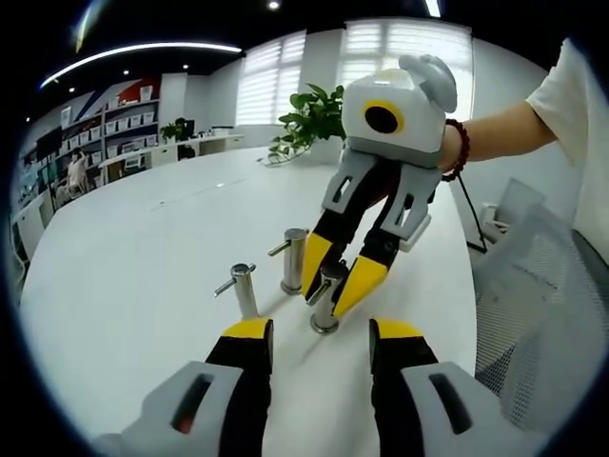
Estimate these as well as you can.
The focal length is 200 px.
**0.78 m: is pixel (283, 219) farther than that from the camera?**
No

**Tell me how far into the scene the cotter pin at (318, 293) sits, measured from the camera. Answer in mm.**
129 mm

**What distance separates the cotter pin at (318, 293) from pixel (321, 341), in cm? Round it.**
5 cm

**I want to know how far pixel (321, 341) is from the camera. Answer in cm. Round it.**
15 cm

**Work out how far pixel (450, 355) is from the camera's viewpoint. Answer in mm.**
130 mm

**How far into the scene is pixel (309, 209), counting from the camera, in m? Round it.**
0.38 m

